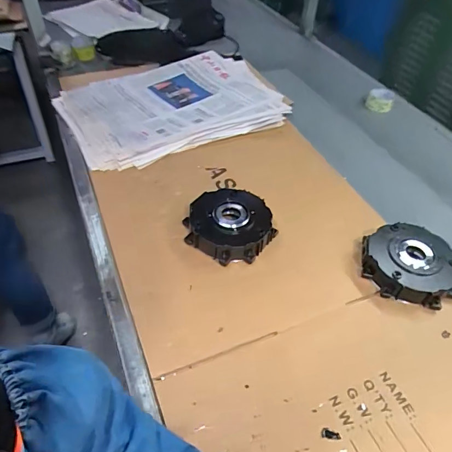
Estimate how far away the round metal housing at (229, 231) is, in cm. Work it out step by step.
Endpoints: (182, 224), (272, 224)
Physical size ~ 19.1 cm
Size in pixels = 272 - 182 = 90 px
Focal length ~ 380 px
Depth = focal length * physical size / size in pixels = 380 * 19.1 / 90 = 80.6 cm
